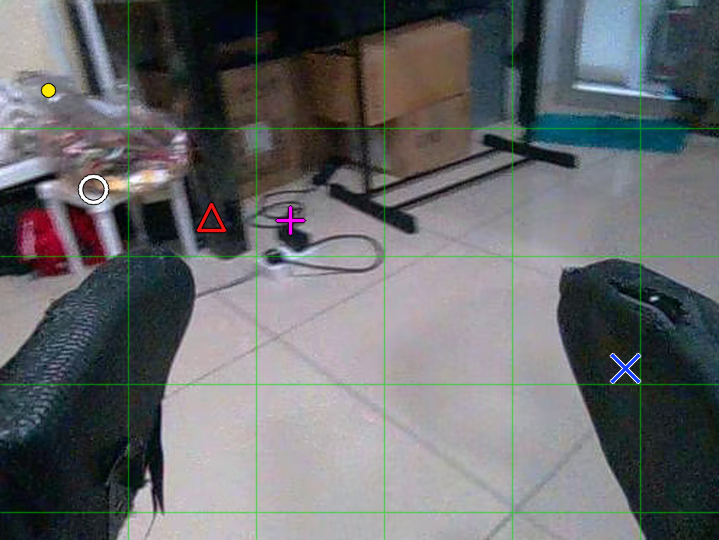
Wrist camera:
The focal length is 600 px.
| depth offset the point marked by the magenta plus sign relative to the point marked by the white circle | 0.37 m. |
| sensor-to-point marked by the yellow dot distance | 1.26 m. |
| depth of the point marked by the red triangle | 1.43 m. |
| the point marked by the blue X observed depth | 0.08 m. |
